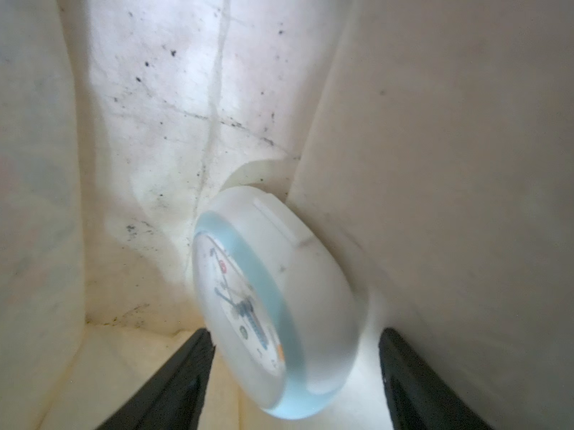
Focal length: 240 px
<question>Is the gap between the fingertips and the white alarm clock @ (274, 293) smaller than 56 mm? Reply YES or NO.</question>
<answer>YES</answer>
